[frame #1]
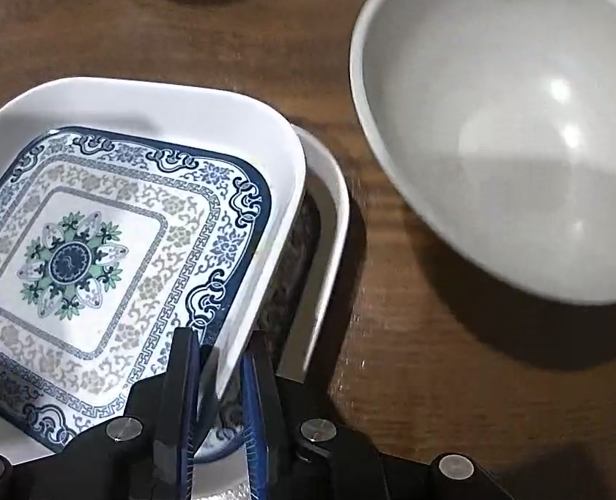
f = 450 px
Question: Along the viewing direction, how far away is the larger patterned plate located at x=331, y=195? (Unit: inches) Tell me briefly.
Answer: About 6.4 in from the camera.

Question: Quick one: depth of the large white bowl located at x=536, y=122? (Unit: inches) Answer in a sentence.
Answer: It's 6.8 in away.

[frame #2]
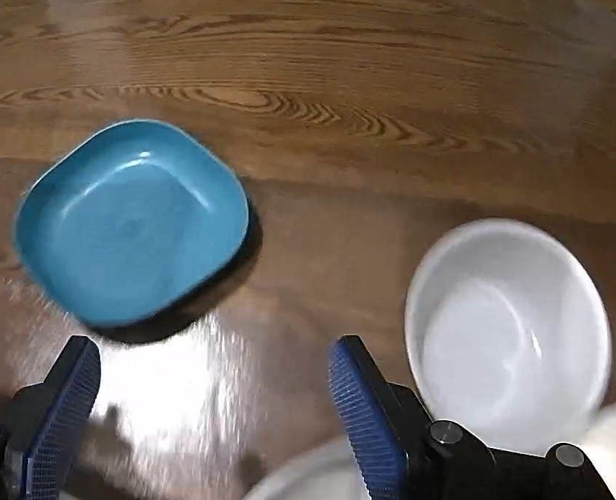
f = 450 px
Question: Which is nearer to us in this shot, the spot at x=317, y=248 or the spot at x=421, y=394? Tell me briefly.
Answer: Looks like the spot at x=421, y=394.

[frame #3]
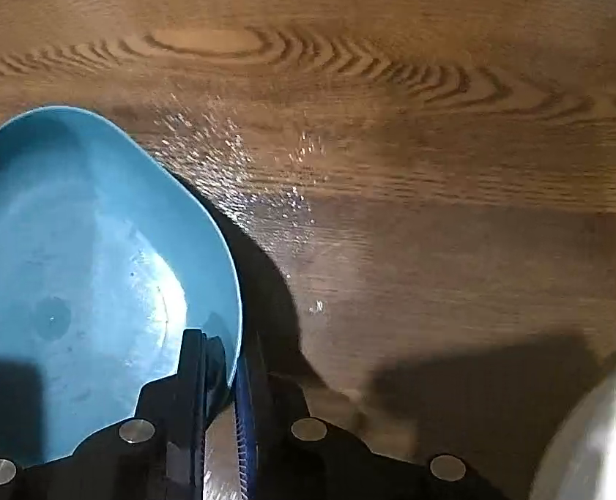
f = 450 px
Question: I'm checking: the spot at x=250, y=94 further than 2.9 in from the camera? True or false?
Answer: True.

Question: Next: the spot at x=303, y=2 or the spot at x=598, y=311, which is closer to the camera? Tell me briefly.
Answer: Looks like the spot at x=598, y=311.

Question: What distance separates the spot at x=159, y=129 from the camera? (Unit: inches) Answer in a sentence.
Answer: It's 6.6 in away.

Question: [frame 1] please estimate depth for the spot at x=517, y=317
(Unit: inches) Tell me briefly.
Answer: Maybe 6.2 in.

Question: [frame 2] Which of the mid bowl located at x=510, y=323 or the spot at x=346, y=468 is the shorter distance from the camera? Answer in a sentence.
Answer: The spot at x=346, y=468 is the nearer one.

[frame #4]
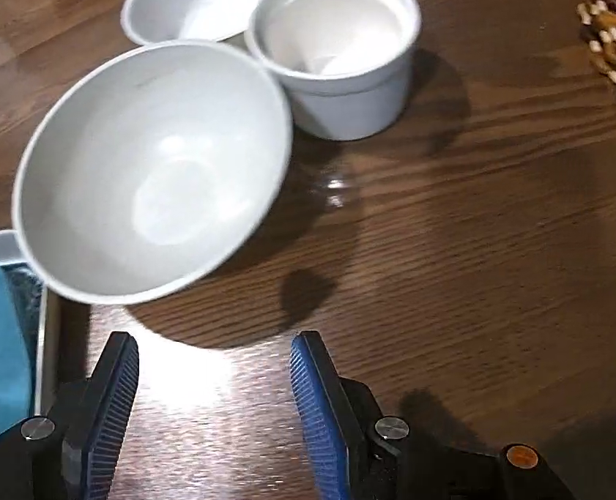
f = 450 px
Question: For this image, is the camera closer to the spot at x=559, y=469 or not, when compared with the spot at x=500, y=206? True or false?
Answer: True.

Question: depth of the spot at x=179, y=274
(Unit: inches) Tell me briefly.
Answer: Approximately 7.9 in.

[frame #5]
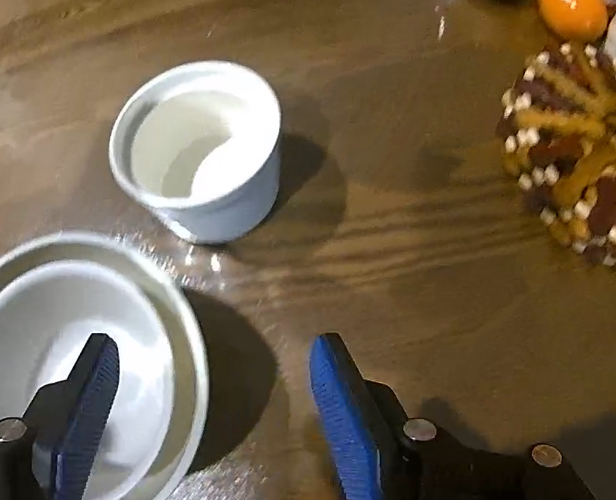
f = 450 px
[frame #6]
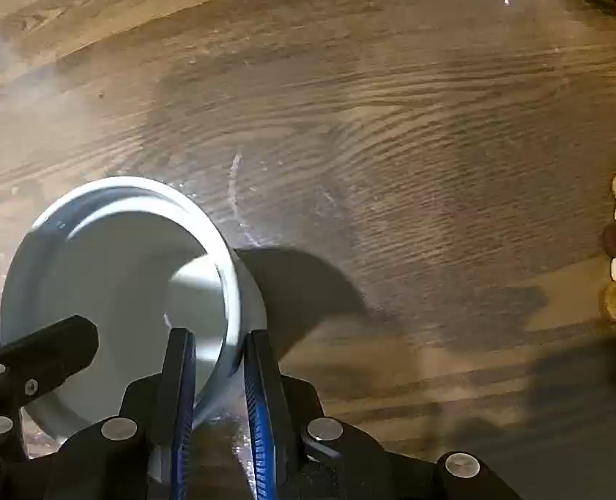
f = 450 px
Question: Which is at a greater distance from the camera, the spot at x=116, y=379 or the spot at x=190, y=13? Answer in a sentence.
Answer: My answer is the spot at x=190, y=13.

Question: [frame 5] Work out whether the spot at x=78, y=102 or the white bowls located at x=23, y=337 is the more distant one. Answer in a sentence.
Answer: The farther one is the spot at x=78, y=102.

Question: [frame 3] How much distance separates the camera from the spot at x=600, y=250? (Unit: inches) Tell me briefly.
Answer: Estimated at 5.8 in.

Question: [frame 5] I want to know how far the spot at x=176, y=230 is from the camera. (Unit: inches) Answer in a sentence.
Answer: It's about 9.2 in away.

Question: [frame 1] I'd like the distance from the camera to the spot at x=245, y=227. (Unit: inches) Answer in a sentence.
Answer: That's 5.7 in.

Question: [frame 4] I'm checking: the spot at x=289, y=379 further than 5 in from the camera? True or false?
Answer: True.

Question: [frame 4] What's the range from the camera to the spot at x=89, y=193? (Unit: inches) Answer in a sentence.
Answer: The camera is 8.6 in from the spot at x=89, y=193.

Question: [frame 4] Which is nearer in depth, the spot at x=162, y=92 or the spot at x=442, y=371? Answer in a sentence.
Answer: Pretty sure it's the spot at x=442, y=371.

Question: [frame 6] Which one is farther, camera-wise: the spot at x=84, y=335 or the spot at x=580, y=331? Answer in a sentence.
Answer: My answer is the spot at x=580, y=331.

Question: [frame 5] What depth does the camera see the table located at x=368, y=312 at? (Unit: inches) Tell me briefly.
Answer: 9.0 in from the camera.

